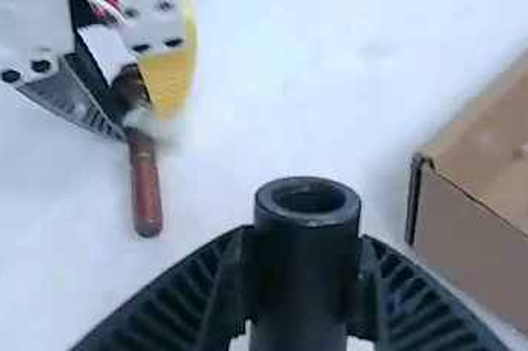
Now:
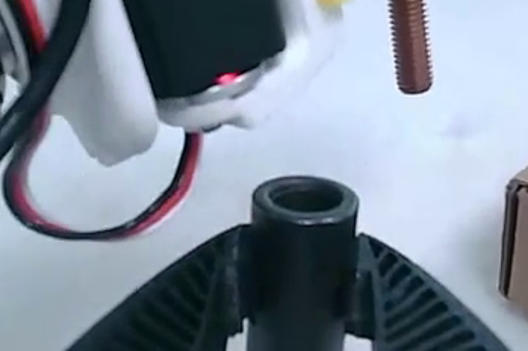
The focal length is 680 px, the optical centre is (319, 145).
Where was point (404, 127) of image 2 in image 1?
[323, 49]
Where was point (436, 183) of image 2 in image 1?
[352, 117]
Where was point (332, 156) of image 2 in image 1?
[251, 85]
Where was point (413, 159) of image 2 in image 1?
[331, 88]
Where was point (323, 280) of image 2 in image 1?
moved
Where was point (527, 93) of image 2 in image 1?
[445, 6]
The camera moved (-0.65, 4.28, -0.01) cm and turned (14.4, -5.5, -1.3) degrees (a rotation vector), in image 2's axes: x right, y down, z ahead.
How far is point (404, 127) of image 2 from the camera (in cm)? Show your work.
Match in image 1: (323, 49)
Lens distortion: small
Corrected for the turn = (323, 49) rotated by (-14.4, 5.5, 1.3) degrees = (389, 222)
Disparity in y = 222 - 127 = 95 px
Pixels from centre = 222 - 145 = 77 px
Depth = (focal length * move down - pixels from centre * move ahead) / disparity = (680 * 4.28 - 77 * (-0.01)) / 95 = (2910.4 - (-0.77)) / 95 = 2911.17 / 95 = 30.6 cm
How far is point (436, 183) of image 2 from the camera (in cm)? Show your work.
Match in image 1: (352, 117)
Lens distortion: small
Corrected for the turn = (352, 117) rotated by (-14.4, 5.5, 1.3) degrees = (418, 292)
Disparity in y = 292 - 183 = 109 px
Pixels from centre = 292 - 145 = 147 px
Depth = (focal length * move down - pixels from centre * move ahead) / disparity = (680 * 4.28 - 147 * (-0.01)) / 109 = (2910.4 - (-1.47)) / 109 = 2911.87 / 109 = 26.7 cm
